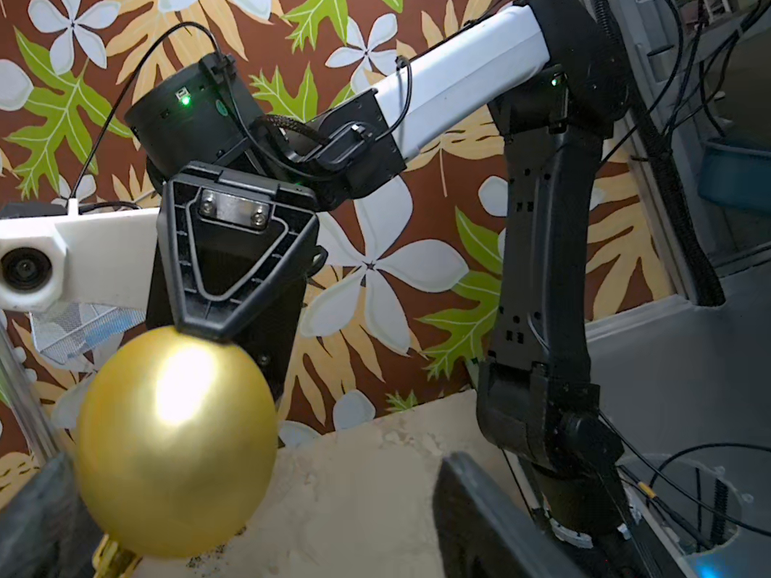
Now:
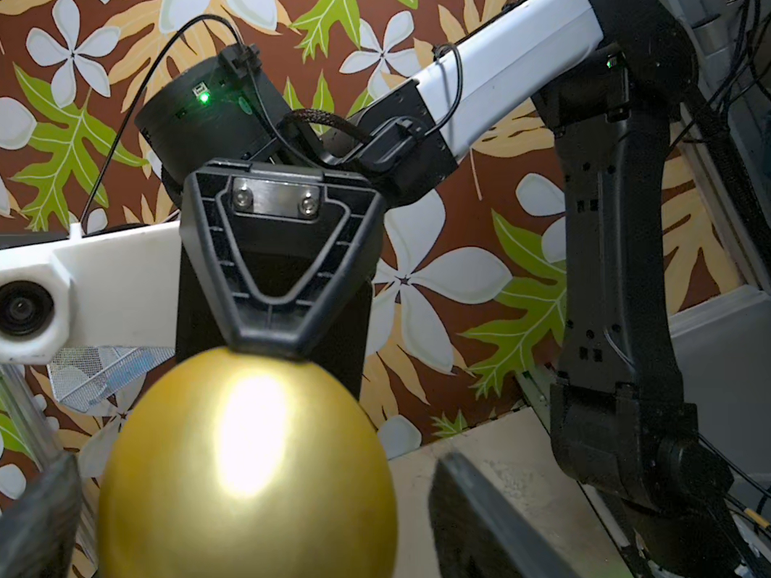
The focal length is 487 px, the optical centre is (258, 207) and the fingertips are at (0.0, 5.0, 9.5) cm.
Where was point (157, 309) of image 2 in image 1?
[135, 280]
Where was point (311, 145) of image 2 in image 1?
[278, 144]
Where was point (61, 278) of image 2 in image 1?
[59, 248]
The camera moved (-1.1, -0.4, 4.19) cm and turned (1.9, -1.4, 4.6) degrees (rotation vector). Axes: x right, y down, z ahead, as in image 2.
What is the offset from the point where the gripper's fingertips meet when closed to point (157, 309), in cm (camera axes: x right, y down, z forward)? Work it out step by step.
In image 1: (135, 280)
Lens distortion: small
With the camera's turn undone = (135, 280) rotated by (-1.9, 1.4, -4.6) degrees = (154, 305)
Shift in y = 305 − 309 = -4 px, too small to triangulate
Estimated depth ≈ 18.6 cm
Right of the camera ≈ -3.9 cm
Down from the camera ≈ 3.6 cm
From the fingertips = (right, down, depth) − fingertips = (-3.9, 3.6, 18.6) − (0.0, 5.0, 9.5) = (-3.9, -1.4, 9.1) cm
Would the fingertips close on that exact spot? no
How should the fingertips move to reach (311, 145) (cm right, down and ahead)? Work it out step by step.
In image 1: (278, 144)
Lens distortion: small
With the camera's turn undone = (278, 144) rotated by (-1.9, 1.4, -4.6) degrees = (285, 158)
Shift in x = 285 − 311 = -26 px
Pixels from centre = 285 − 258 = 27 px
Depth = (focal length × move right − pixels from centre × move ahead) ÷ shift = (487 × (-1.1) − 27 × 4.19) ÷ (-26) = (-535.7 − 113.13) ÷ (-26) = -648.83 ÷ (-26) = 25.0 cm
Right of the camera ≈ 2.7 cm
Down from the camera ≈ -3.0 cm
From the fingertips = (right, down, depth) − fingertips = (2.7, -3.0, 25.0) − (0.0, 5.0, 9.5) = (2.7, -8.0, 15.5) cm
Would the fingertips close on that exact spot? no
